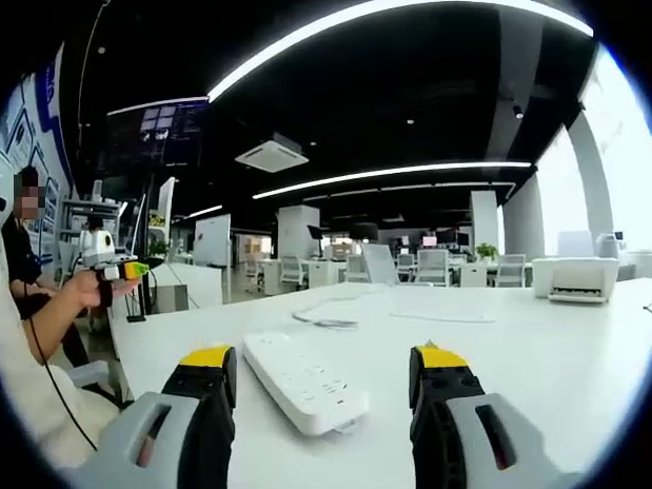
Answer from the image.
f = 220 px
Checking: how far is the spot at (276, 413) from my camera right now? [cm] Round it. 17 cm
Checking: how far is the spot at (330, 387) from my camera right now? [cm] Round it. 18 cm
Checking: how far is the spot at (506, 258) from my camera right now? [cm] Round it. 225 cm
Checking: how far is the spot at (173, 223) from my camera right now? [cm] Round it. 502 cm
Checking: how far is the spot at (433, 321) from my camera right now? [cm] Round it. 50 cm
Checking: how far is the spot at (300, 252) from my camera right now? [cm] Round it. 559 cm
